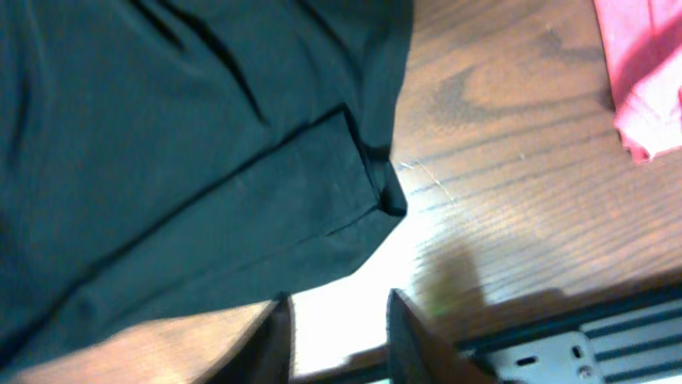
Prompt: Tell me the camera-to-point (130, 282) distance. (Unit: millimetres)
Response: 329

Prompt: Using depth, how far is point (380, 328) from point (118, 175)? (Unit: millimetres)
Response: 276

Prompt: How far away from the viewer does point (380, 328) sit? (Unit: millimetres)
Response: 306

